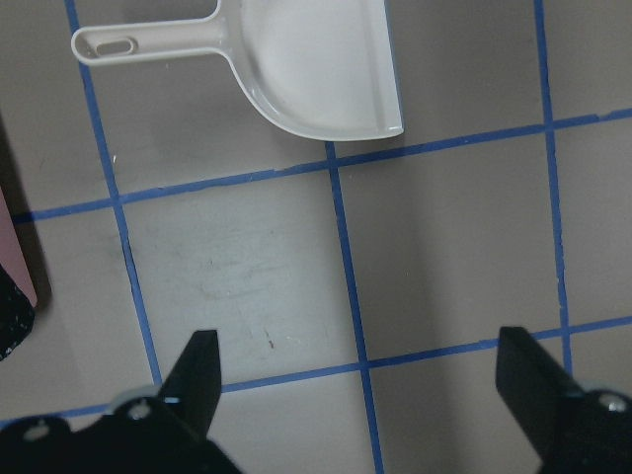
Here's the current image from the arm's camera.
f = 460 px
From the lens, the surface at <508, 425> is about 54.9 cm away.
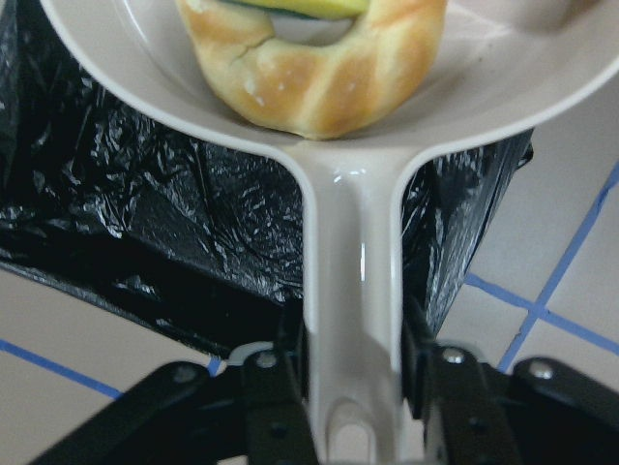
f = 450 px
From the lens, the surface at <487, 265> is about 39.5 cm away.
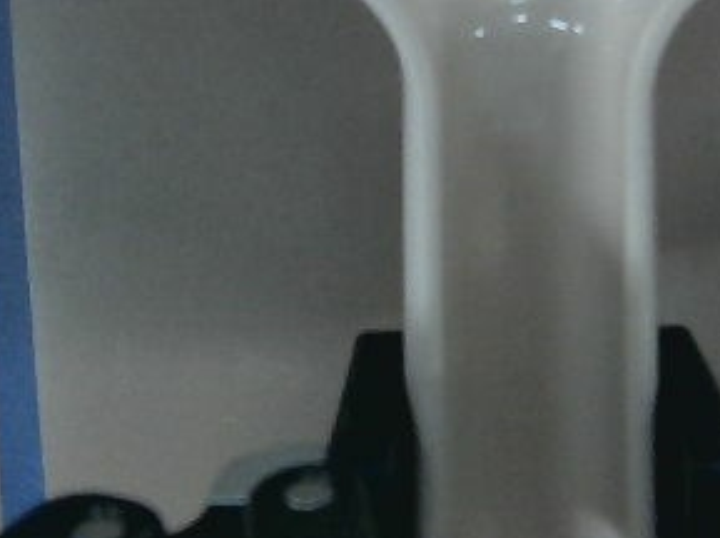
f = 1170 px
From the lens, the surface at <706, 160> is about 21.8 cm away.
